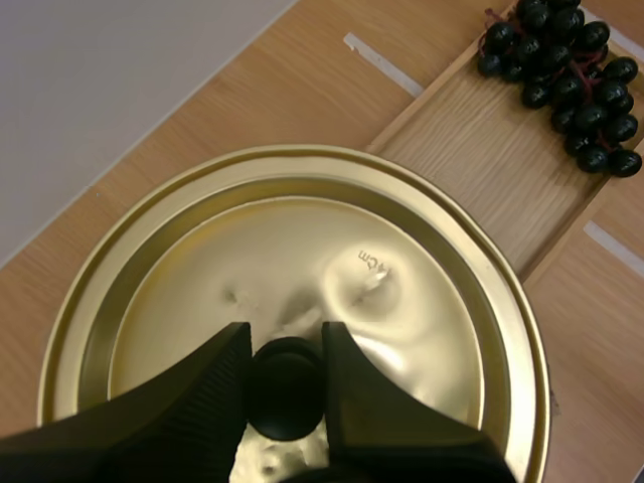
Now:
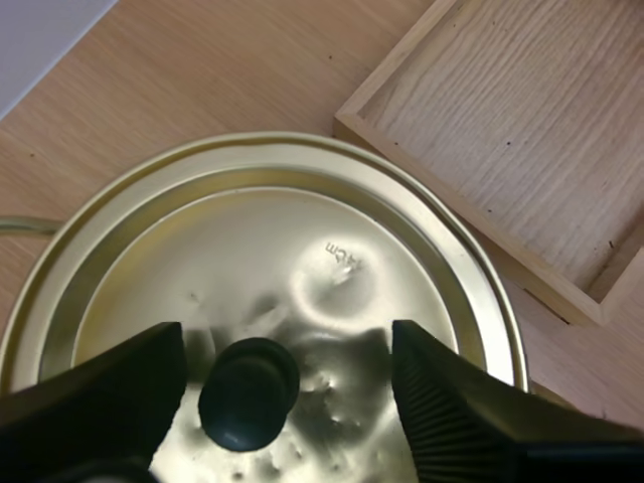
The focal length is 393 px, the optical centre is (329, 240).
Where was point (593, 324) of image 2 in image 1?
hidden
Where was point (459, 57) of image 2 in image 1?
[410, 155]
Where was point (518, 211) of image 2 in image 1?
hidden
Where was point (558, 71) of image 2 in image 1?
[476, 168]
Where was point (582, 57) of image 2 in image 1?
[492, 160]
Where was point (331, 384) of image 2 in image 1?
hidden
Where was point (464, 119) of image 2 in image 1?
hidden
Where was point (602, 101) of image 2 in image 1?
[504, 189]
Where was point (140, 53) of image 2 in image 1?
[197, 139]
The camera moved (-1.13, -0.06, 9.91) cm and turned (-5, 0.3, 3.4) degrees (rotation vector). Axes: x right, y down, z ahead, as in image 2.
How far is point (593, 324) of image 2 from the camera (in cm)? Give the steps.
Same point in image 1: hidden, so can't triangulate
Depth by eye ≈ 18.1 cm
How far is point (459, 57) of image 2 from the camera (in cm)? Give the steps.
Same point in image 1: (410, 155)
Lens distortion: small
Without the rotation = (410, 155) rotated by (5, -0.3, -3.4) degrees = (403, 114)
Parallax in y = 114 - 57 = 57 px
Pixels from centre = 114 - 240 = -126 px
Depth = (focal length · move down - pixels from centre · move ahead) / parallax = (393 · (-0.06) - (-126) · 9.91) / 57 = (-23.58 - (-1248.66)) / 57 = 1225.08 / 57 = 21.5 cm
